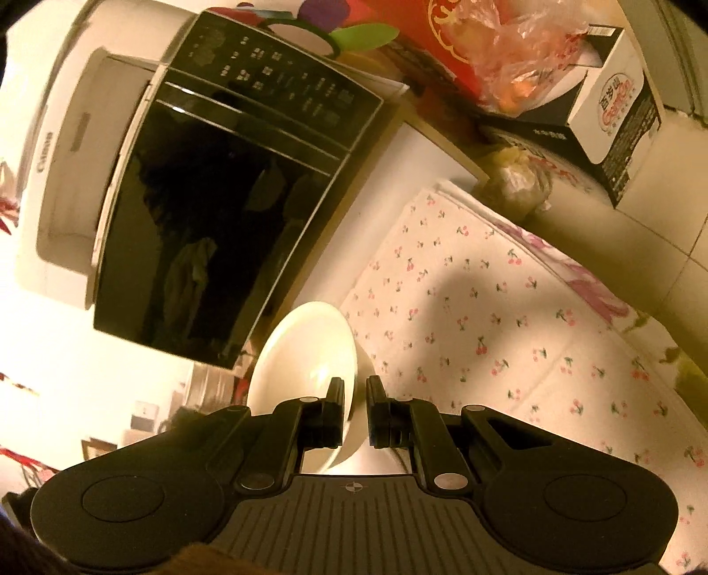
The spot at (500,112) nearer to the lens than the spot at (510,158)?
yes

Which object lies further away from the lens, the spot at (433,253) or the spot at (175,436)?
the spot at (433,253)

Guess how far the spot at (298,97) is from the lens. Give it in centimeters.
about 29.3 cm

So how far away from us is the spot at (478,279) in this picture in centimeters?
about 30.3 cm

